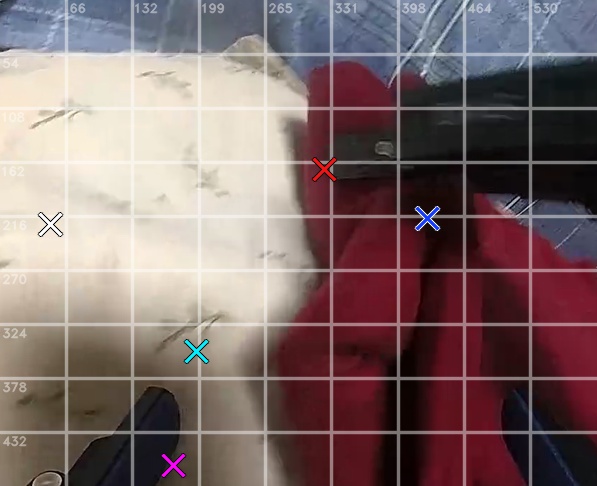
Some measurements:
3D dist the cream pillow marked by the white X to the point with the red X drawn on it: 4.1 in
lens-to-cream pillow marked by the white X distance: 5.1 in
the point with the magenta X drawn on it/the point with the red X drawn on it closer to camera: the point with the magenta X drawn on it
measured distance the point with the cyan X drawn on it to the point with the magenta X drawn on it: 1.5 in
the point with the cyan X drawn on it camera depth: 5.2 in
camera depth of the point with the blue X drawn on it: 5.5 in
